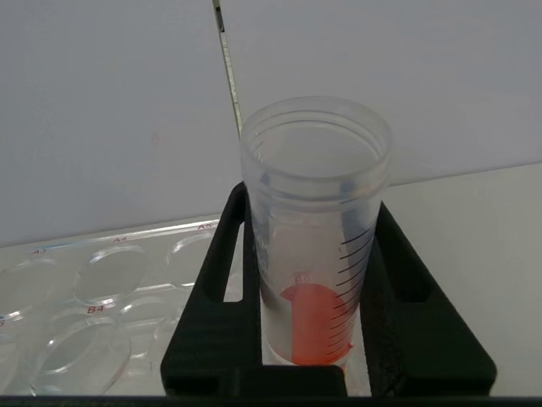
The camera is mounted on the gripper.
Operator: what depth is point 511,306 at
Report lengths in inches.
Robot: 8.3
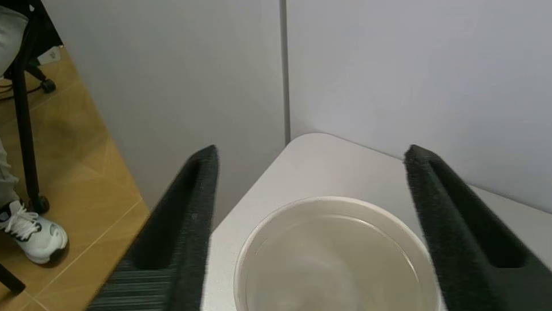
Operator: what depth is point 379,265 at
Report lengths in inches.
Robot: 6.6
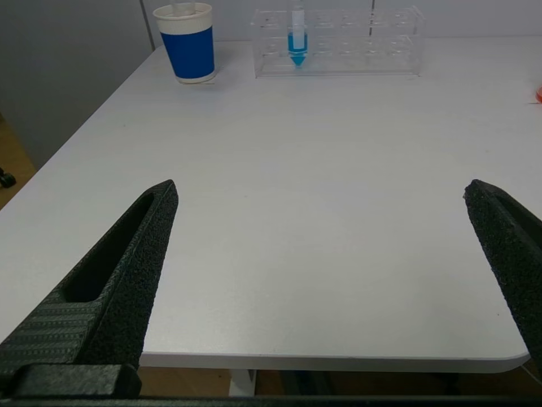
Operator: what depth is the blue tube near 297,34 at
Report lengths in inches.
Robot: 20.4
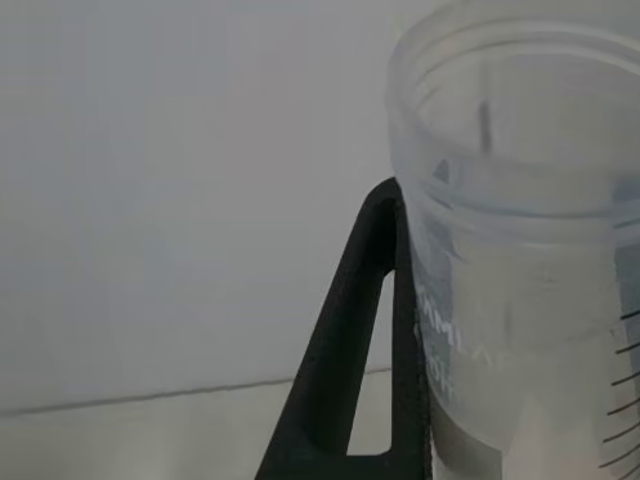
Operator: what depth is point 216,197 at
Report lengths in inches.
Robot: 16.2
